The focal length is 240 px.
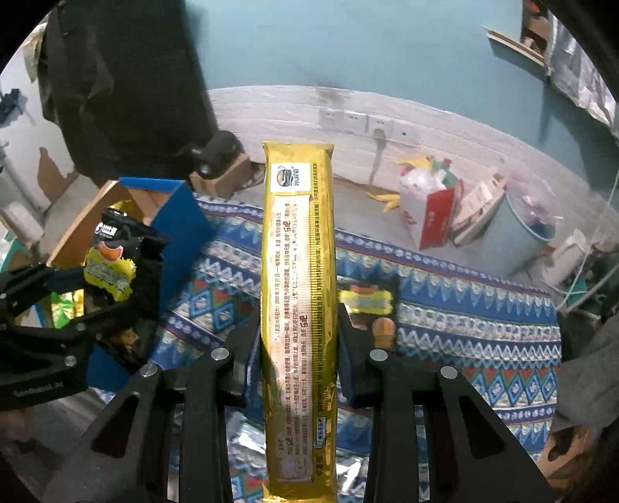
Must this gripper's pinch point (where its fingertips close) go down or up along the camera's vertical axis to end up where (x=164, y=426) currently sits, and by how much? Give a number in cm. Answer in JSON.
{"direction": "down", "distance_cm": 1.9}

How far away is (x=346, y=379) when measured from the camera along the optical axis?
2.96 inches

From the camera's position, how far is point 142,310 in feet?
0.45

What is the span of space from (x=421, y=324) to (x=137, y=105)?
968 mm

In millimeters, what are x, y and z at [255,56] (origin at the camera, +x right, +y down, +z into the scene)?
(-156, -686, 626)

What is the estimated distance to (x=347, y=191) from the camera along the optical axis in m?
0.94

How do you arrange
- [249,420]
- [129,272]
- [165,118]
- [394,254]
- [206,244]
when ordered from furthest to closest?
[165,118] → [206,244] → [394,254] → [249,420] → [129,272]

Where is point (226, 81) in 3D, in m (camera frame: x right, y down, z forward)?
(-0.289, -0.674, 0.746)

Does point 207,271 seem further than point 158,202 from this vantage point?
No

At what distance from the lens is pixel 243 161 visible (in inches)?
38.70

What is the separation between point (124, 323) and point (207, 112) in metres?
1.03

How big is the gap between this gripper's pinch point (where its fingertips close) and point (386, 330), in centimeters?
17.1

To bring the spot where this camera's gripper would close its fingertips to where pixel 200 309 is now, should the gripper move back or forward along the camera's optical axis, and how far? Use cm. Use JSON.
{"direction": "forward", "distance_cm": 16.5}

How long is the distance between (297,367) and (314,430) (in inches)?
1.22

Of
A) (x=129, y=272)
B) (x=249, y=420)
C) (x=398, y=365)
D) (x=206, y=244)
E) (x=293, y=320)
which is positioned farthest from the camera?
(x=206, y=244)

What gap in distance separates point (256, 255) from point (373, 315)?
0.602 feet

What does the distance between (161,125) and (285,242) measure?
0.91 metres

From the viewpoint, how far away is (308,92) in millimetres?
692

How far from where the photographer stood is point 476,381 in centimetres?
21.8

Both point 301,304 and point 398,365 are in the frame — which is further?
point 301,304

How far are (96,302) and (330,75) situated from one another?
812 mm

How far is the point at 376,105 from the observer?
638 mm

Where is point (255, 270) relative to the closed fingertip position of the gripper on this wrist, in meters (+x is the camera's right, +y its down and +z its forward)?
(-0.063, -0.008, 0.204)

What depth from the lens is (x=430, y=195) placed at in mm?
569

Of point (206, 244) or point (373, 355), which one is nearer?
point (373, 355)

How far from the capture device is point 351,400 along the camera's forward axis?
6.7 centimetres

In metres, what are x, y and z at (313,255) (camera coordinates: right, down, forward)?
(0.006, 0.002, 0.103)
